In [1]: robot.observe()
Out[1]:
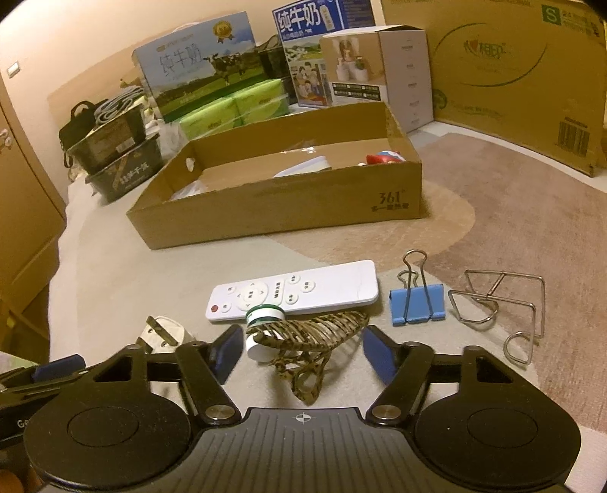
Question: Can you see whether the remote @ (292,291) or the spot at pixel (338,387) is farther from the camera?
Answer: remote @ (292,291)

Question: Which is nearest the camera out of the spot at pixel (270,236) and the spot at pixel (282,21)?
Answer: spot at pixel (270,236)

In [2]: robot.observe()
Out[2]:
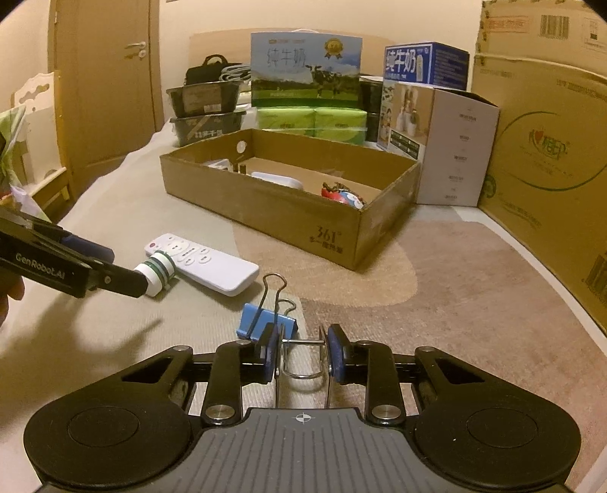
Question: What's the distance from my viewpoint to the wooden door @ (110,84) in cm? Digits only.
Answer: 128.2

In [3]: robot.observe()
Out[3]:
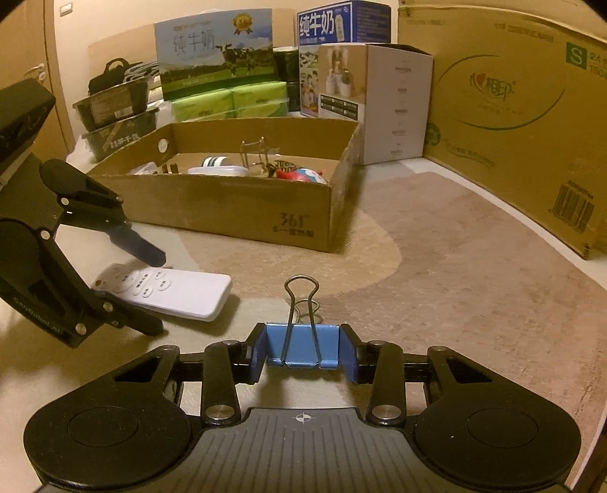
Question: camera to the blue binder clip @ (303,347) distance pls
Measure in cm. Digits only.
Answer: 13.6

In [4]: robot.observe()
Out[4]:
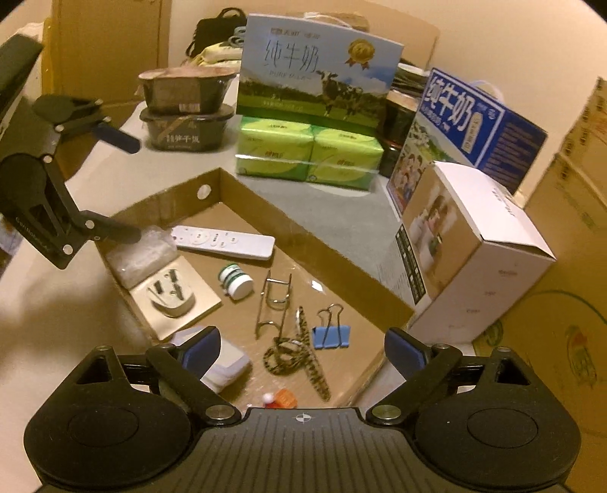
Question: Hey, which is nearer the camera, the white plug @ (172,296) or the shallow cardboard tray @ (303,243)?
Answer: white plug

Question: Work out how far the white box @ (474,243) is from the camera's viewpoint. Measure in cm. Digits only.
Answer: 20.7

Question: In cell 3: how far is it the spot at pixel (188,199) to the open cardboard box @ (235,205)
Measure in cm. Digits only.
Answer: 5.3

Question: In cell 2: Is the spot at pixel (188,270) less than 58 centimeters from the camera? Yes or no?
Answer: yes

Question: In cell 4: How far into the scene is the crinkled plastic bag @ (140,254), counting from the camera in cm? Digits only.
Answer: 30.5

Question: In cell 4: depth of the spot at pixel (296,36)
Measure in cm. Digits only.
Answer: 36.4

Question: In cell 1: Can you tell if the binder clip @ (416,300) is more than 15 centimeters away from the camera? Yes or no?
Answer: yes

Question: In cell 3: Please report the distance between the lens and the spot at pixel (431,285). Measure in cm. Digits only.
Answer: 21.6

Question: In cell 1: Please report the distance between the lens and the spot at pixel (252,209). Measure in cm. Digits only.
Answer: 28.1

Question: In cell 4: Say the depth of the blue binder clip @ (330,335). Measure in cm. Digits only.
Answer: 31.0

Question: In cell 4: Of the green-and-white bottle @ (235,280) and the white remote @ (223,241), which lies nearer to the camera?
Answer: green-and-white bottle

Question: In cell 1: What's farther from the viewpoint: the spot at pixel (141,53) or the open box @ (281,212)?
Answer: spot at pixel (141,53)

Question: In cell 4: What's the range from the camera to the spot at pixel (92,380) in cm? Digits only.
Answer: 6.3

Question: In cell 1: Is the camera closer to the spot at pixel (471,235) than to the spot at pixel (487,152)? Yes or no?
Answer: yes

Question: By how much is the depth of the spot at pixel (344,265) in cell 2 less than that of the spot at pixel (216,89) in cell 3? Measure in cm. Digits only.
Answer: 27.2

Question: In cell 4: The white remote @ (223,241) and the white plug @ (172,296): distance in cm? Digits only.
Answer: 10.9

